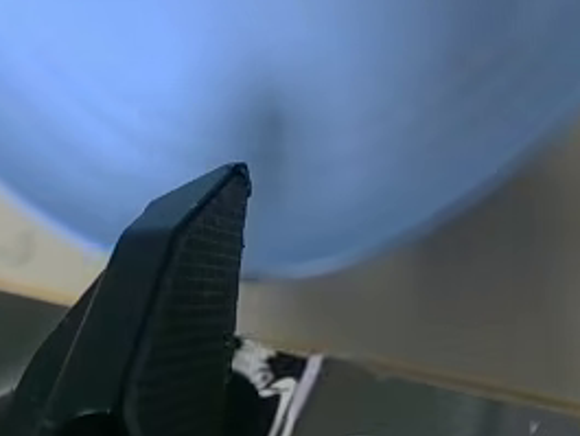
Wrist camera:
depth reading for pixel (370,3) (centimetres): 17
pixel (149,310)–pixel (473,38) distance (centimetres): 9
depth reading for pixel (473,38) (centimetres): 16
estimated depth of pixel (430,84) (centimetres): 17
